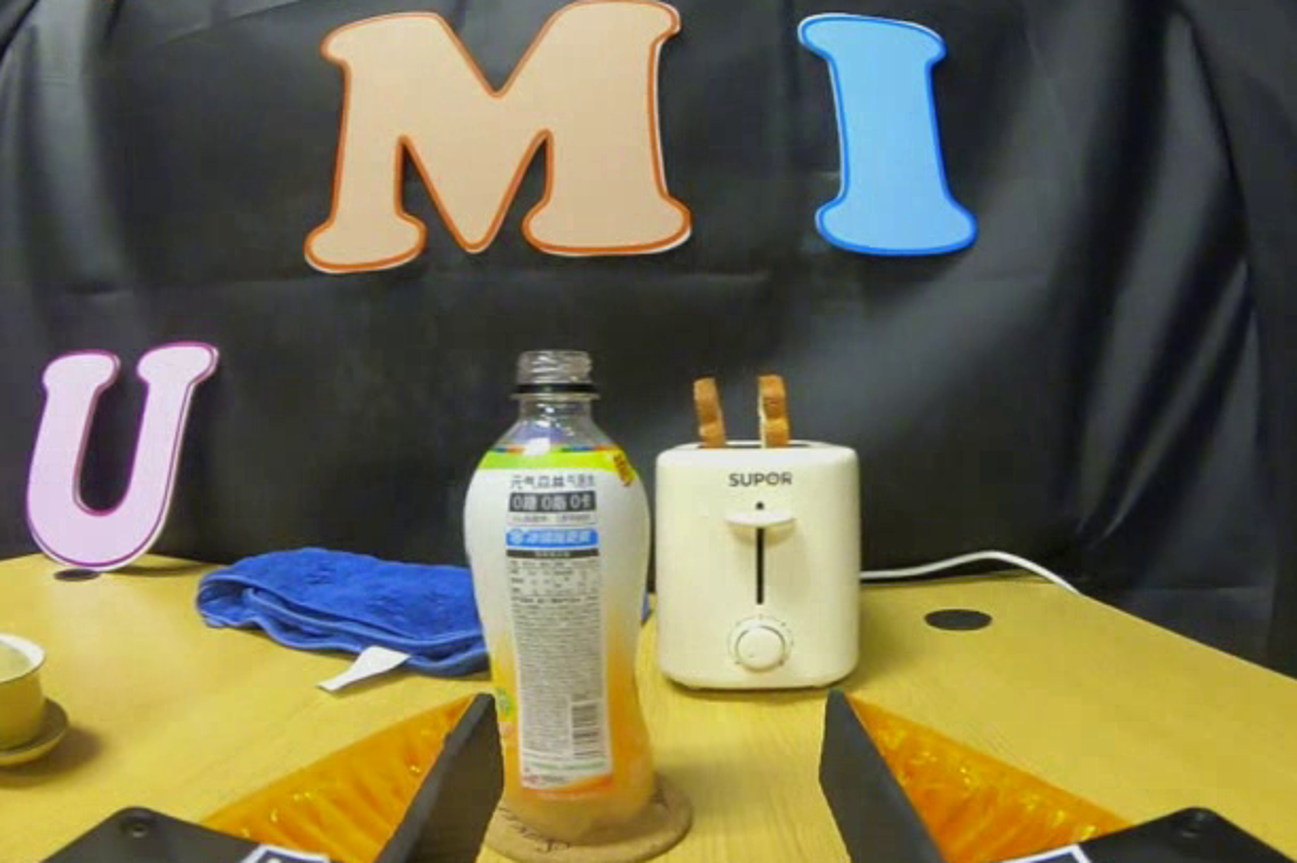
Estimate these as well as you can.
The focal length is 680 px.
[request] the move from the round cork-like coaster @ (650, 830) to the bottle @ (557, 498) in camera left/right, up/down, forward/back?
[reply] left by 2.8 centimeters / up by 17.0 centimeters / back by 2.5 centimeters
[request] Does the width of the bottle fall short of 10 centimeters? True or false?
[reply] true
